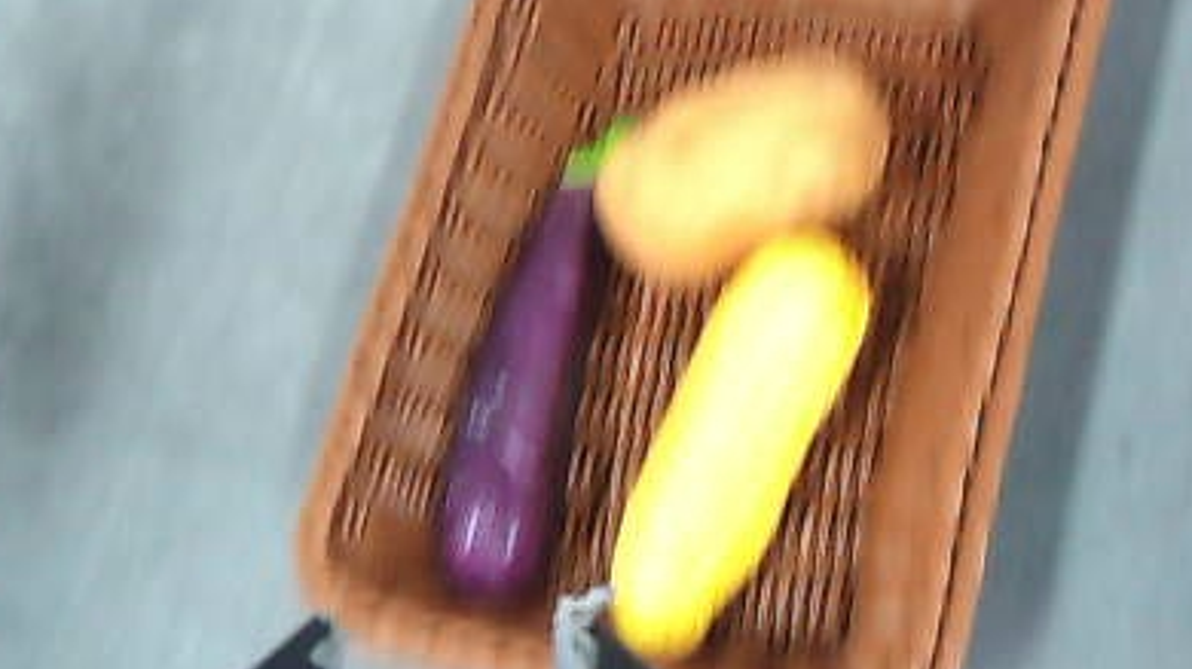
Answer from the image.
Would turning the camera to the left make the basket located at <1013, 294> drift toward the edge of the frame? Yes
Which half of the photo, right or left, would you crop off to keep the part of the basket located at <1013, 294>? Left
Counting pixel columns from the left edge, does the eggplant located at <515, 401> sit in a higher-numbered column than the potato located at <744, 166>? No
